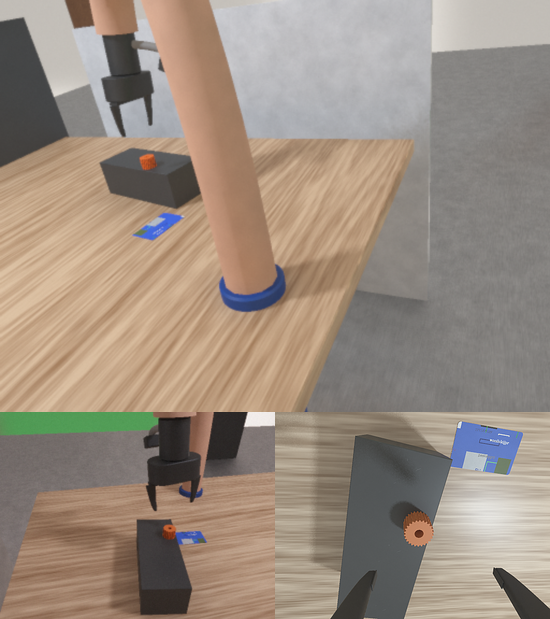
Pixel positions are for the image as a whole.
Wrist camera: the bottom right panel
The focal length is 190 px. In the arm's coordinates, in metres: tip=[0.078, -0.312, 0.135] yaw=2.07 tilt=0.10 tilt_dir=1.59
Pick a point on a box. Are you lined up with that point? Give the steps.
Box: pixel (382, 516)
Where the gripper would land: (424, 531)
Offset right in the picture ≈ -0.040 m
Offset up in the picture ≈ 0.009 m
Picture right, in the arm's axes = (cos(yaw), sin(yaw)) = (cos(2.07), sin(2.07)) = (-0.479, 0.878)
Picture up, in the arm's axes = (-sin(yaw), cos(yaw)) = (-0.878, -0.479)
Move = offset right * picture right + offset up * picture up = -0.040 * (-0.479, 0.878) + 0.009 * (-0.878, -0.479) = (0.011, -0.039) m
New position = tip + move = (0.078, -0.312) + (0.011, -0.039) = (0.089, -0.351) m
Length of the move = sqrt(0.011^2 + (-0.039)^2) = 0.041 m
Lined up (within 0.02 m)? 0.041 >= 0.02, so no
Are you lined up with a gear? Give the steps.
Gear: pixel (416, 524)
Where the gripper would land: (424, 531)
Offset right in the picture ≈ -0.006 m
Offset up in the picture ≈ 0.009 m
Picture right, in the arm's axes = (cos(yaw), sin(yaw)) = (cos(2.07), sin(2.07)) = (-0.479, 0.878)
Picture up, in the arm's axes = (-sin(yaw), cos(yaw)) = (-0.878, -0.479)
Move = offset right * picture right + offset up * picture up = -0.006 * (-0.479, 0.878) + 0.009 * (-0.878, -0.479) = (-0.005, -0.010) m
New position = tip + move = (0.078, -0.312) + (-0.005, -0.010) = (0.073, -0.322) m
Length of the move = sqrt((-0.005)^2 + (-0.010)^2) = 0.011 m
Lined up (within 0.02 m)? 0.011 < 0.02, so yes
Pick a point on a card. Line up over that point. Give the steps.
Card: pixel (485, 448)
Where the gripper would land: (424, 531)
Offset right in the picture ≈ 0.092 m
Offset up in the picture ≈ 0.062 m
Picture right, in the arm's axes = (cos(yaw), sin(yaw)) = (cos(2.07), sin(2.07)) = (-0.479, 0.878)
Picture up, in the arm's axes = (-sin(yaw), cos(yaw)) = (-0.878, -0.479)
Move = offset right * picture right + offset up * picture up = 0.092 * (-0.479, 0.878) + 0.062 * (-0.878, -0.479) = (-0.099, 0.051) m
New position = tip + move = (0.078, -0.312) + (-0.099, 0.051) = (-0.021, -0.261) m
Length of the move = sqrt((-0.099)^2 + 0.051^2) = 0.111 m
Lined up to begin with (within 0.02 m)? 0.111 >= 0.02, so no
